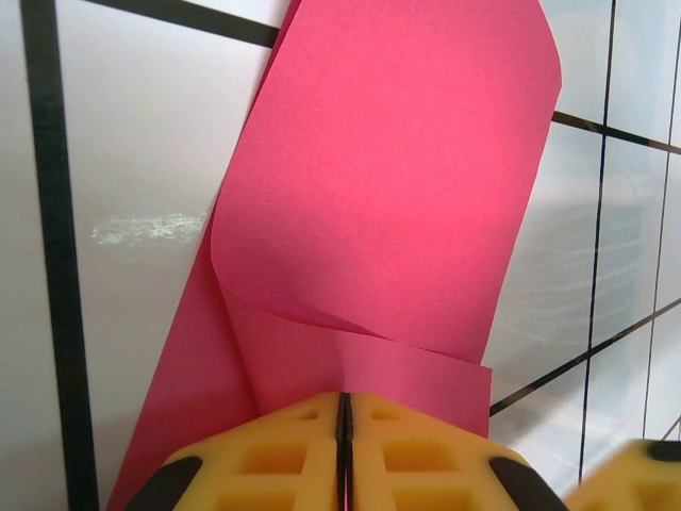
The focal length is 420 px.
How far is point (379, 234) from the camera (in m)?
0.098
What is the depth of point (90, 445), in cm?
6.5
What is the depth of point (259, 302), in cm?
8.0
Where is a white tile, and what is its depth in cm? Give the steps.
Position in the image: (540, 329)
Opposite edges: (527, 383), (593, 134)
Size in pixels = sqrt((593 - 527)**2 + (383 - 134)**2) = 258 px
True size ~ 10.5 cm
Distance = focal length * true size / size in pixels = 420 * 10.5 / 258 = 17.1 cm
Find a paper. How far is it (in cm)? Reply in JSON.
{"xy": [353, 258], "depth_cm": 9.4}
